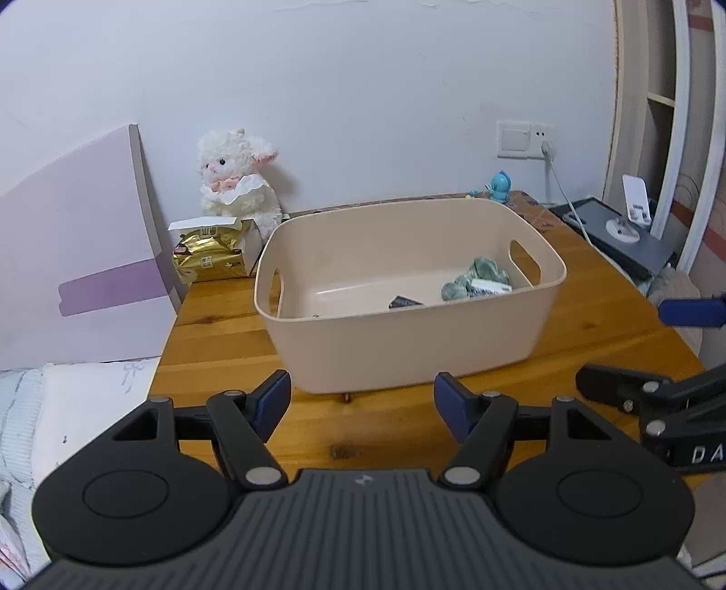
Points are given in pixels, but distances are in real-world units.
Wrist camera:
The vector from pixel <252, 173> to pixel <84, 345> has a length of 0.68 meters.
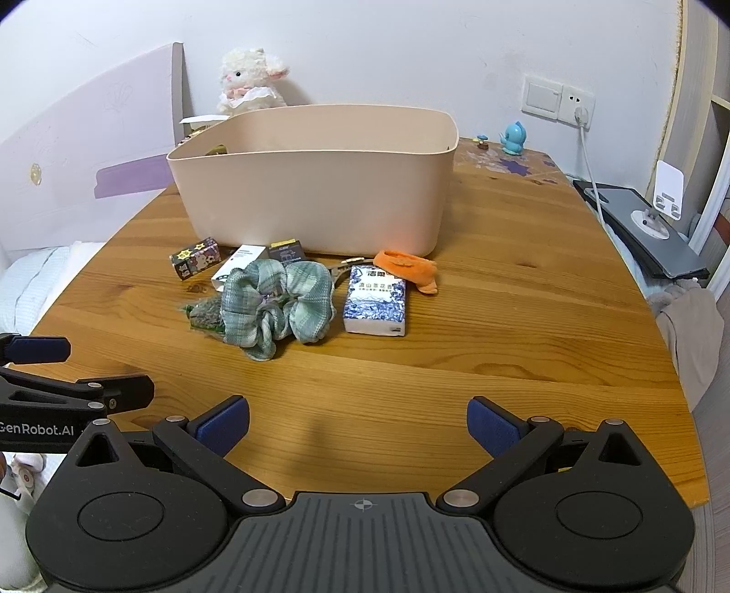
The vector from pixel <329, 268> to pixel <274, 484> has a length of 0.19 meters.
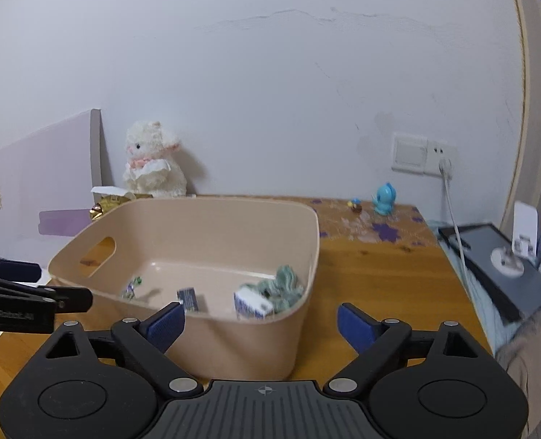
The vector from pixel <457, 212> to pixel <182, 266> has a length of 0.70 meters.
